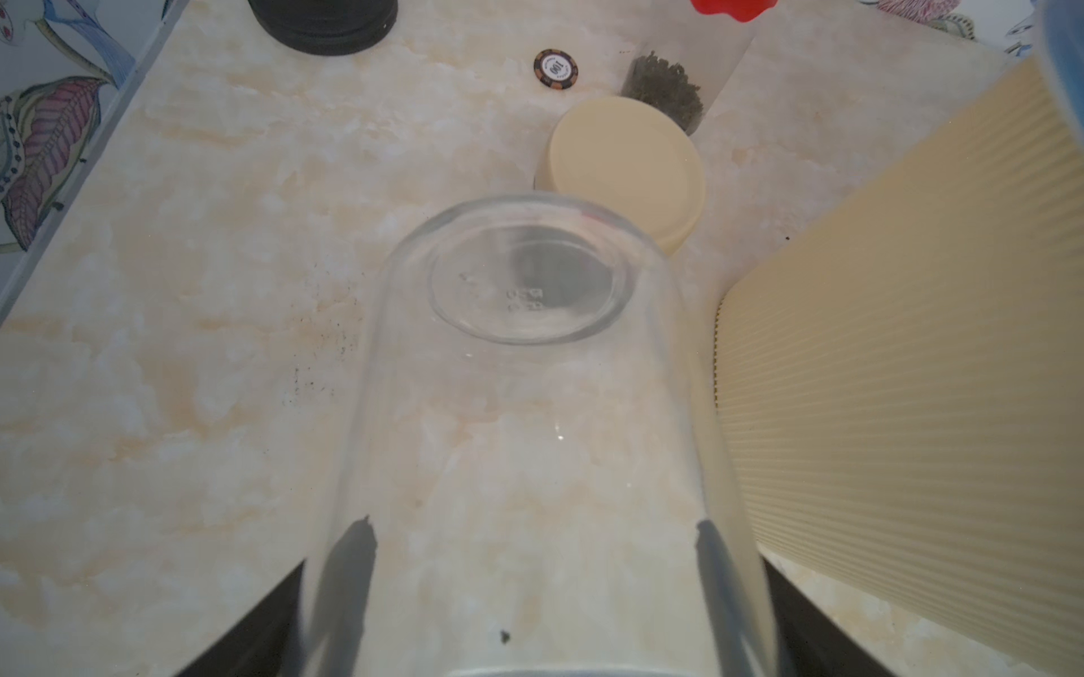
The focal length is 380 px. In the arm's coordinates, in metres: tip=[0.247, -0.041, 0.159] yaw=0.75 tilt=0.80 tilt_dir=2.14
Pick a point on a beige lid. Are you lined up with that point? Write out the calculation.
Beige lid: at (619, 158)
Going straight down, the gripper lands at: (494, 495)
Offset right in the image ≈ 0.046 m
Offset up in the image ≈ 0.147 m
Image right, in the arm's axes = (cos(yaw), sin(yaw)) = (cos(0.75), sin(0.75)) = (0.732, 0.682)
Image up, in the arm's axes = (-sin(yaw), cos(yaw)) = (-0.682, 0.732)
Move = offset right × image right + offset up × image up = 0.046 × (0.732, 0.682) + 0.147 × (-0.682, 0.732) = (-0.067, 0.139) m
Target = tip + move = (0.247, -0.041) + (-0.067, 0.139) = (0.180, 0.098) m
Distance to move = √((-0.067)² + 0.139²) = 0.154 m
Lined up (within 0.02 m)? 0.154 ≥ 0.02, so no
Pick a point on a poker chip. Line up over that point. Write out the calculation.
Poker chip: at (555, 66)
Going straight down, the gripper lands at: (494, 495)
Offset right in the image ≈ 0.044 m
Offset up in the image ≈ 0.329 m
Image right, in the arm's axes = (cos(yaw), sin(yaw)) = (cos(0.75), sin(0.75)) = (0.732, 0.682)
Image up, in the arm's axes = (-sin(yaw), cos(yaw)) = (-0.682, 0.732)
Move = offset right × image right + offset up × image up = 0.044 × (0.732, 0.682) + 0.329 × (-0.682, 0.732) = (-0.192, 0.271) m
Target = tip + move = (0.247, -0.041) + (-0.192, 0.271) = (0.055, 0.230) m
Distance to move = √((-0.192)² + 0.271²) = 0.332 m
Lined up to begin with (within 0.02 m)? 0.332 ≥ 0.02, so no
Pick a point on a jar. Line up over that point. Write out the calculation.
Jar: at (690, 52)
Going straight down, the gripper lands at: (494, 495)
Offset right in the image ≈ 0.117 m
Offset up in the image ≈ 0.261 m
Image right, in the arm's axes = (cos(yaw), sin(yaw)) = (cos(0.75), sin(0.75)) = (0.732, 0.682)
Image up, in the arm's axes = (-sin(yaw), cos(yaw)) = (-0.682, 0.732)
Move = offset right × image right + offset up × image up = 0.117 × (0.732, 0.682) + 0.261 × (-0.682, 0.732) = (-0.092, 0.271) m
Target = tip + move = (0.247, -0.041) + (-0.092, 0.271) = (0.155, 0.230) m
Distance to move = √((-0.092)² + 0.271²) = 0.286 m
Lined up to begin with (within 0.02 m)? 0.286 ≥ 0.02, so no
